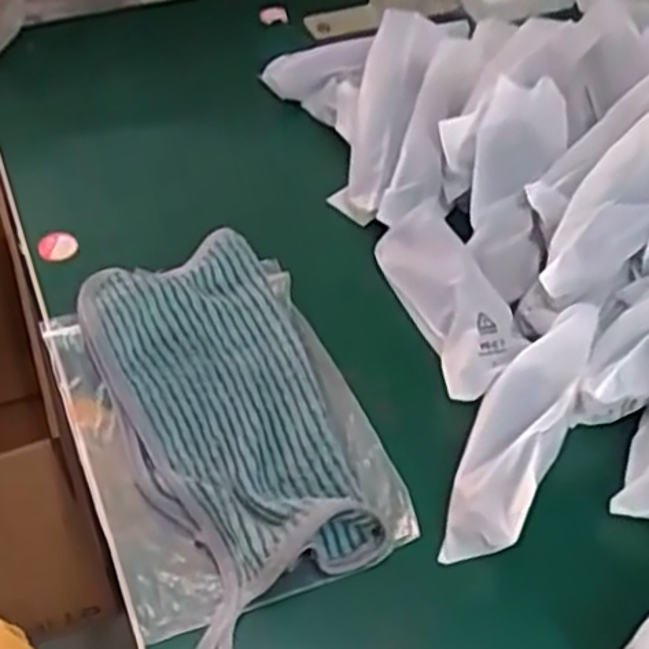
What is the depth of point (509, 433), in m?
0.435
